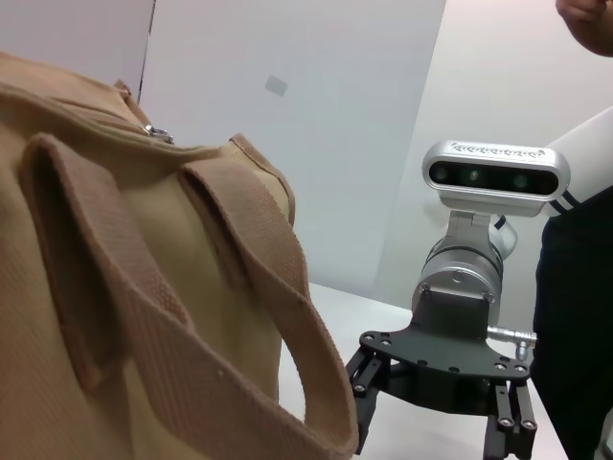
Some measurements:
What is the distance between the surface at (x=599, y=393) and the surface at (x=477, y=393), measured point to point?
=> 80.5 cm.
Is the surface at (x=319, y=57) located more distant from the camera compared to the surface at (x=537, y=196)?
=> Yes.
I need to know which of the surface at (x=451, y=151) and the surface at (x=392, y=272) is farther from the camera.
=> The surface at (x=392, y=272).
